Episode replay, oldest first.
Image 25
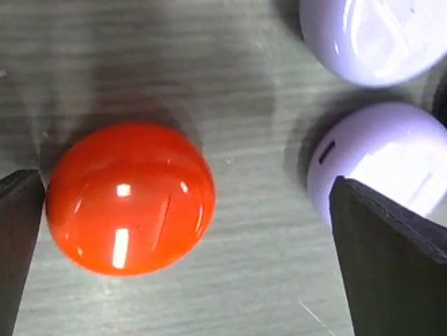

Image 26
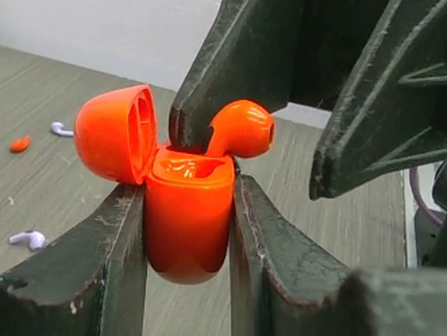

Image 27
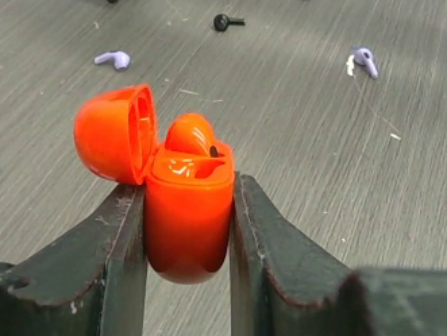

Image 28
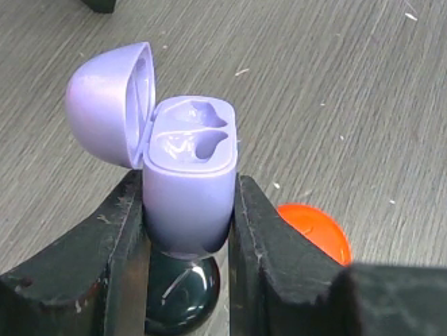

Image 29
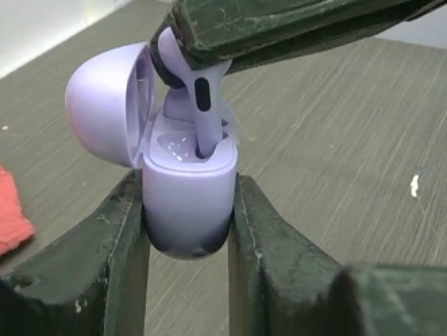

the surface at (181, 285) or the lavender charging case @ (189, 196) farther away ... The surface at (181, 285).
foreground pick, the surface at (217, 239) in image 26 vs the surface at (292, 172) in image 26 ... The surface at (217, 239) in image 26.
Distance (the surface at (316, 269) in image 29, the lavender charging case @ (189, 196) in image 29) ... 3.3 cm.
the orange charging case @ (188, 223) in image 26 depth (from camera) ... 12.0 cm.
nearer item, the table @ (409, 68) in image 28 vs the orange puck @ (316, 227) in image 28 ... The orange puck.
